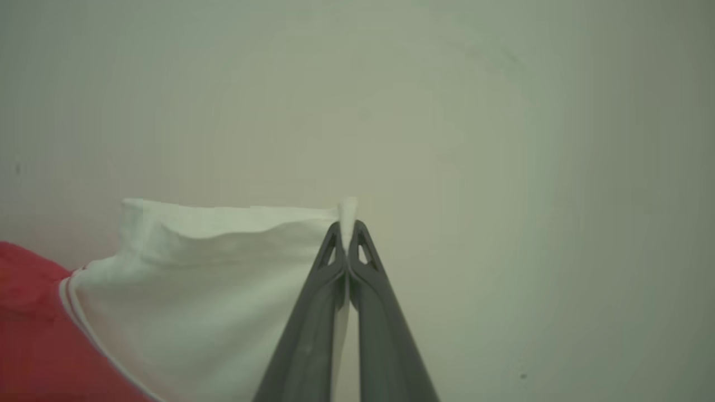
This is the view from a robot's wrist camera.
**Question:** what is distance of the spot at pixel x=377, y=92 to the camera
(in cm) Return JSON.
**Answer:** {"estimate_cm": 28.8}

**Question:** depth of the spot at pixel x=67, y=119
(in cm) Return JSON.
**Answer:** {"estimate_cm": 31.9}

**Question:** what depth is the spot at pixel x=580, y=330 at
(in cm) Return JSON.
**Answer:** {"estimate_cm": 29.4}

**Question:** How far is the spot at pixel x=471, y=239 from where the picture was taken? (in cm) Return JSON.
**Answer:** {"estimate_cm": 28.5}

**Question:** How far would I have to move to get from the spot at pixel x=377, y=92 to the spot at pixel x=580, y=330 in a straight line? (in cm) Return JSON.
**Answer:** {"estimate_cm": 34.2}

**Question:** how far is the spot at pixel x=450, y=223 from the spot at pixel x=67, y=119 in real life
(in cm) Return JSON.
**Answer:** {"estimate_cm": 47.2}

